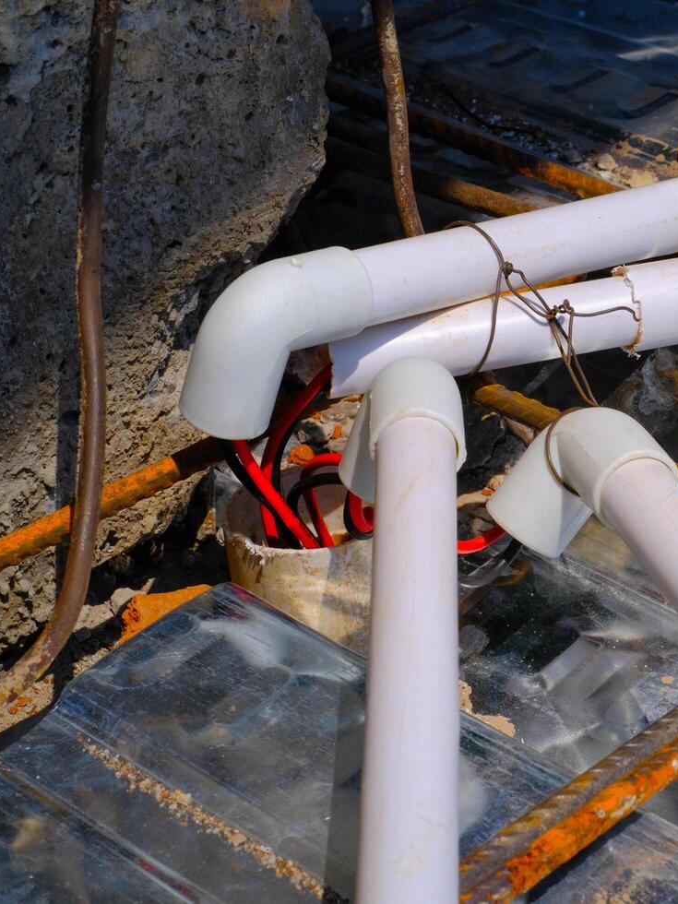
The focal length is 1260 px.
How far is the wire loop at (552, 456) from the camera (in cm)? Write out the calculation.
Edges: (570, 411), (577, 497)
Physical size ≈ 14.3 cm
Apparent size = √((577 − 570)² + (497 − 411)²) = 86 px
Distance from the camera = focal length × physical size ÷ apparent size = 1260 × 14.3 ÷ 86 = 209.5 cm
